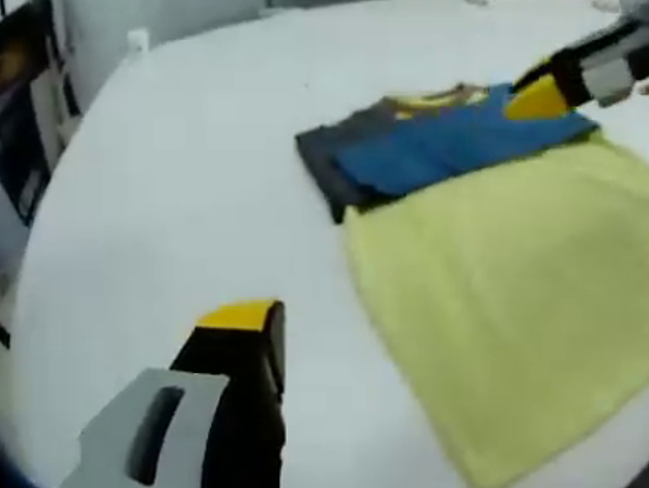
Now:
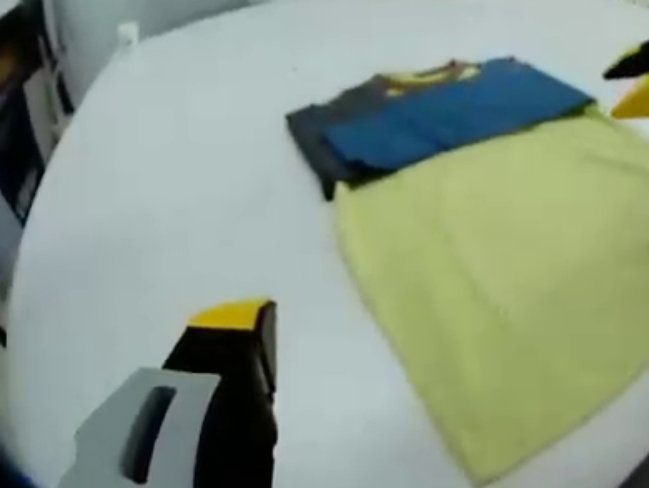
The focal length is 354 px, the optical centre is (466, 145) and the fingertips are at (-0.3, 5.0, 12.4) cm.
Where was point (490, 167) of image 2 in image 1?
[497, 193]
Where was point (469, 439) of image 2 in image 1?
[472, 450]
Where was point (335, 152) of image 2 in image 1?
[345, 174]
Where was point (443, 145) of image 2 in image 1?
[452, 170]
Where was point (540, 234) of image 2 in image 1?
[544, 259]
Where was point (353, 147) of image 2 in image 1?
[363, 170]
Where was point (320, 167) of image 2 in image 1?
[329, 189]
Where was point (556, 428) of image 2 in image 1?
[555, 442]
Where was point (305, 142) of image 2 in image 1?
[314, 163]
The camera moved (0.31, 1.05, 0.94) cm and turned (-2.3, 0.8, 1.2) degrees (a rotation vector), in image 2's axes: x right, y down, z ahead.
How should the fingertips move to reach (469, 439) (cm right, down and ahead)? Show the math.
Match in image 1: (472, 450)
Lens distortion: too large to triangulate
Depth by eye ~ 14.3 cm
Right of the camera ~ 0.2 cm
Down from the camera ~ 16.1 cm
From the fingertips = (right, down, depth) - fingertips = (0.2, 16.1, 14.3) - (-0.3, 5.0, 12.4) = (0.5, 11.1, 1.9) cm
Between the fingers? no
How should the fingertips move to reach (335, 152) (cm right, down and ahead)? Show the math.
Match in image 1: (345, 174)
Lens distortion: too large to triangulate
Depth by eye ~ 32.1 cm
Right of the camera ~ -12.5 cm
Down from the camera ~ 0.7 cm
From the fingertips = (right, down, depth) - fingertips = (-12.5, 0.7, 32.1) - (-0.3, 5.0, 12.4) = (-12.2, -4.3, 19.7) cm
Between the fingers? no
